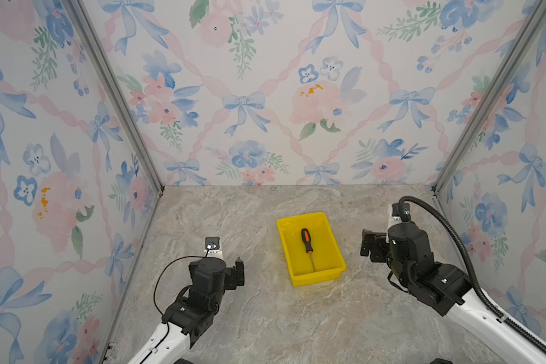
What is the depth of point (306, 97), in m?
0.962
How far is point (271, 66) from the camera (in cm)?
89.1
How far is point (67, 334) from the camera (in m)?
0.735
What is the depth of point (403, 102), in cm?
97.7
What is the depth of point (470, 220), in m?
1.062
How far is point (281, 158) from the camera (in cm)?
115.2
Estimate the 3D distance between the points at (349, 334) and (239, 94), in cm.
82.7
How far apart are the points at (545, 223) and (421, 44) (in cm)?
59.2
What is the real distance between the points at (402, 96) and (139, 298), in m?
1.072
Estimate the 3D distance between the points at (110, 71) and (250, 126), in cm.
45.2
